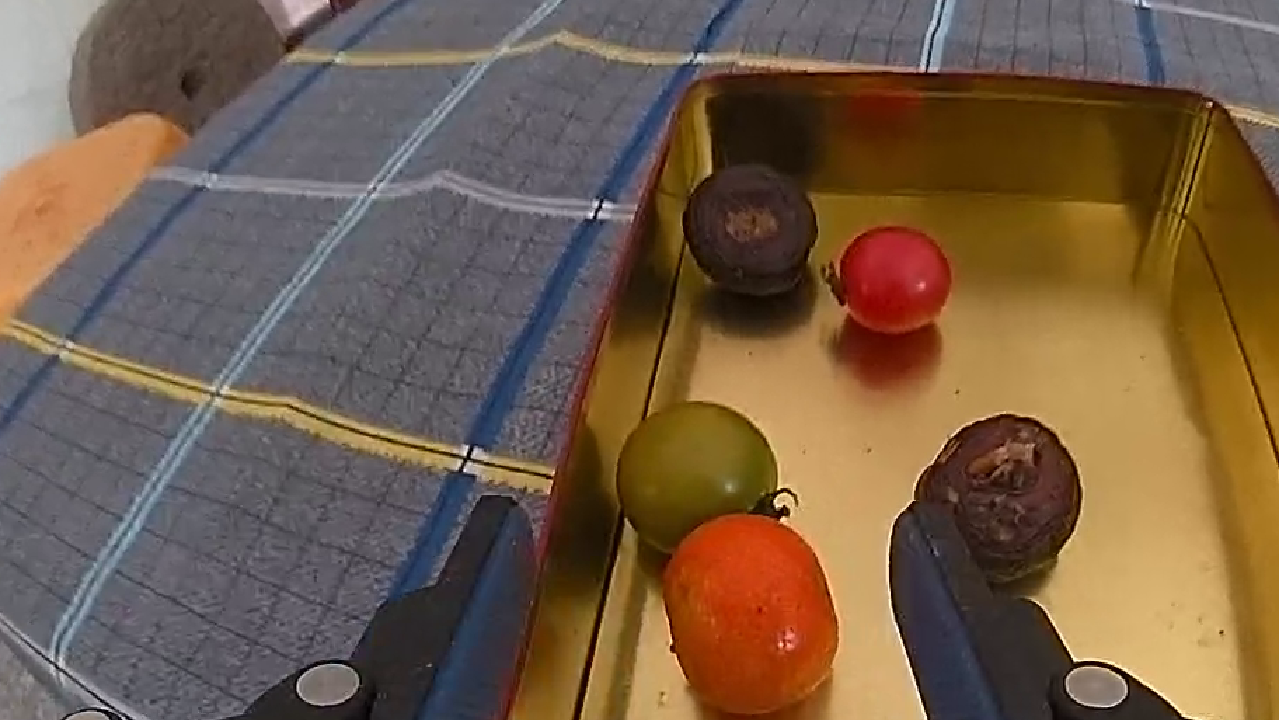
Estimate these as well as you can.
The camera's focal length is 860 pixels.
Estimate the orange at (745, 587)'s real width, not how big it looks in the image.
3.1 cm
Estimate the red tomato at (894, 277)'s real width, not how big it looks in the image.
3.1 cm
